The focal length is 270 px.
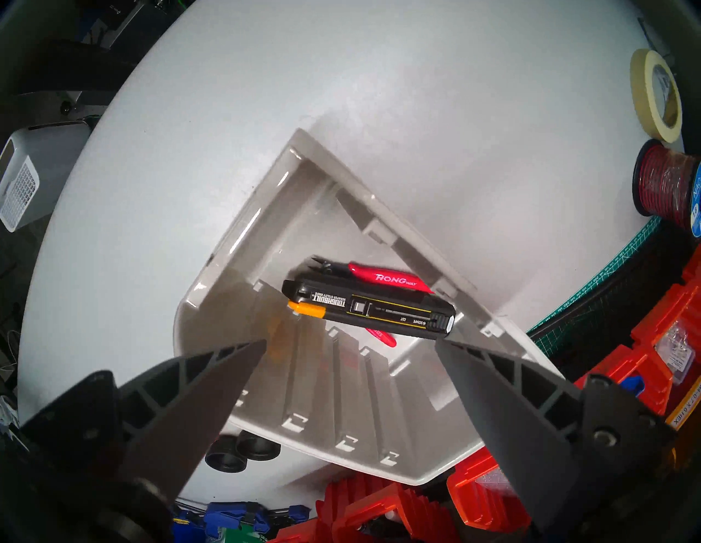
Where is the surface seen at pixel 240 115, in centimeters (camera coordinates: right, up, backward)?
(-8.2, 11.8, -18.5)

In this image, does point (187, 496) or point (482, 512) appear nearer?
point (482, 512)

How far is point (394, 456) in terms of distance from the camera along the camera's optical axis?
200 millimetres

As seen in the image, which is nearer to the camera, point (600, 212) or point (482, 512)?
point (482, 512)

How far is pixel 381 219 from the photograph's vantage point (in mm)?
108

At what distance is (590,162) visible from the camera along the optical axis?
0.222 metres

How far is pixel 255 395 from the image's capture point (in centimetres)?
16.3

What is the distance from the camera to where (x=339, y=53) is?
0.174 metres

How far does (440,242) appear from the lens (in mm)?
245

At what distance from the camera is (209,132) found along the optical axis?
0.188m

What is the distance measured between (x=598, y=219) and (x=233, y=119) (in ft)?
1.222

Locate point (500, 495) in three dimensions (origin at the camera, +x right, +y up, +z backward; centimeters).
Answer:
(19.0, -28.0, -27.6)

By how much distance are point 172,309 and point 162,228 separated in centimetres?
8.5

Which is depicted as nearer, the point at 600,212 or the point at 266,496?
the point at 600,212

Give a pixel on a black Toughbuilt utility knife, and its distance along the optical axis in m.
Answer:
(369, 310), 0.230 m

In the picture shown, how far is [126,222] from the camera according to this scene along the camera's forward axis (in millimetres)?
209

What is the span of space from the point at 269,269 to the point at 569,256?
31.8cm

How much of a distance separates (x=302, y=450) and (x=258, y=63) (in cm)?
27.1
